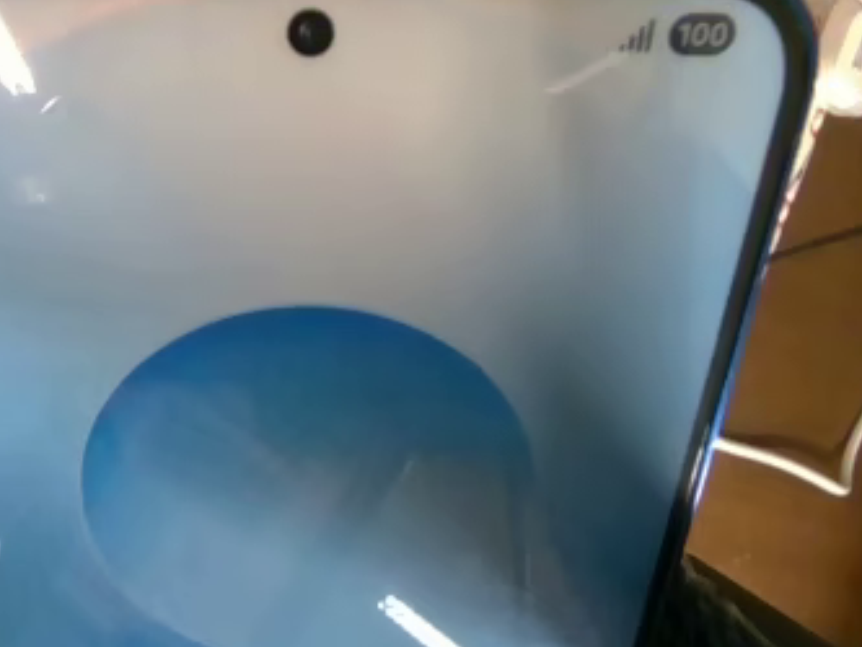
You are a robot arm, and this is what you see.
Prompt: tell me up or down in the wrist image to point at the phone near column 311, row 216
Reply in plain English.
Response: The answer is up.

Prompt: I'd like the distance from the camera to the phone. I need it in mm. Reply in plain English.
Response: Estimated at 72 millimeters.

